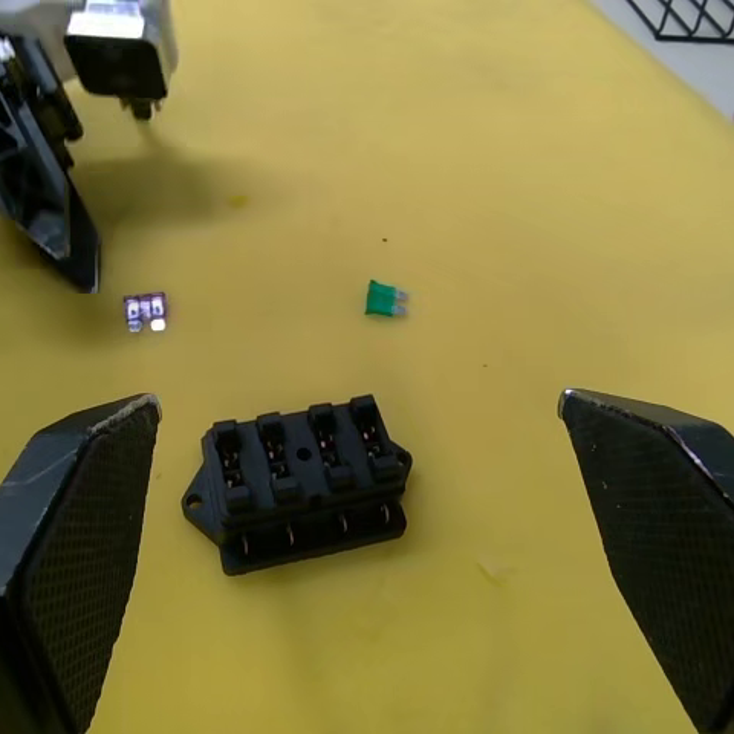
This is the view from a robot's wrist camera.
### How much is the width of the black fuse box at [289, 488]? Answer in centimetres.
Looks like 4.8 cm.

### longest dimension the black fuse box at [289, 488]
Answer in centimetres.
Estimated 8.3 cm.

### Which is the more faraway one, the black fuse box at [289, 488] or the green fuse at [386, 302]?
That's the green fuse.

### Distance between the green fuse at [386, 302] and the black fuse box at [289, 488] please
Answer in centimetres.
About 11.2 cm.

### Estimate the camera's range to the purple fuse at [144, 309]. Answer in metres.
0.259 m, roughly.

